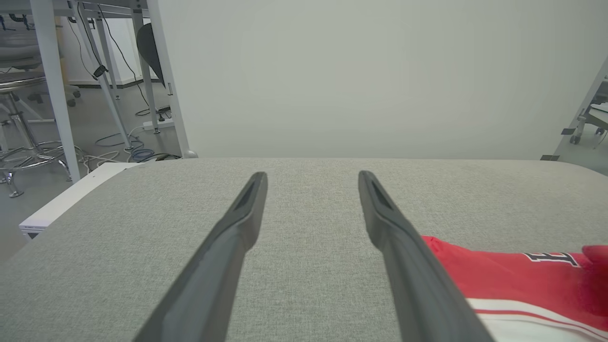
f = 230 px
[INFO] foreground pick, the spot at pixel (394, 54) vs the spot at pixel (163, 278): the spot at pixel (163, 278)
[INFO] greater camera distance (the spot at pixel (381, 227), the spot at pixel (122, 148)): the spot at pixel (122, 148)
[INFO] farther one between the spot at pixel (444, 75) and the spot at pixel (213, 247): the spot at pixel (444, 75)
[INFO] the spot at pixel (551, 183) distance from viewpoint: 0.42 m
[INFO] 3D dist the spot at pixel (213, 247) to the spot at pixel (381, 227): 0.05 m
